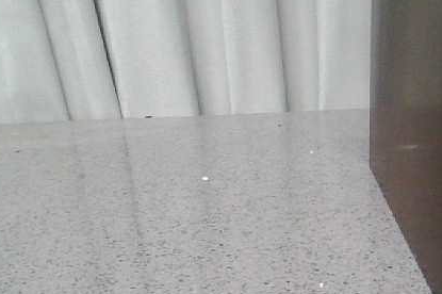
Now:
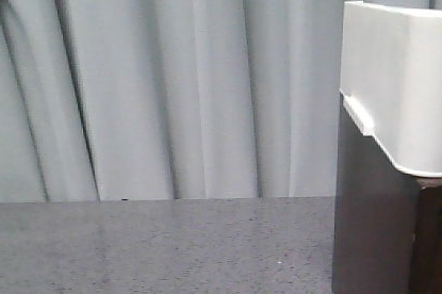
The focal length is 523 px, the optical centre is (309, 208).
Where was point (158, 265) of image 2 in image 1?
[183, 157]
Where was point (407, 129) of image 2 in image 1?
out of view
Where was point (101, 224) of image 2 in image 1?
[124, 132]
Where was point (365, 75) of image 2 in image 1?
out of view
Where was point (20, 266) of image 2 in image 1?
[41, 162]
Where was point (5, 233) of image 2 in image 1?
[27, 141]
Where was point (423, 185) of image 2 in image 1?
out of view
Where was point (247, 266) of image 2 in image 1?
[277, 155]
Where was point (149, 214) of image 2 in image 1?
[174, 125]
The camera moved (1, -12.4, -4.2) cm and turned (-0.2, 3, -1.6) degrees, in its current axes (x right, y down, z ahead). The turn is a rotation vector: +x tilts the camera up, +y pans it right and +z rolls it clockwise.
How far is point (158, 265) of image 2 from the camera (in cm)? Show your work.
In image 1: (183, 157)
Lens distortion: small
Corrected for the turn = (183, 157) rotated by (0.2, -3, 1.6) degrees = (155, 150)
Parallax in y = 150 - 265 = -115 px
Pixels from centre = 150 - 208 = -58 px
Depth = (focal length · move down - pixels from centre · move ahead) / parallax = (523 · (-12.4) - (-58) · (-4.2)) / (-115) = (-6485.2 - 243.6) / (-115) = -6728.8 / (-115) = 58.5 cm
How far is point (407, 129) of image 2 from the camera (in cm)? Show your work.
In image 1: out of view, so can't triangulate
Depth ≈ 25.0 cm
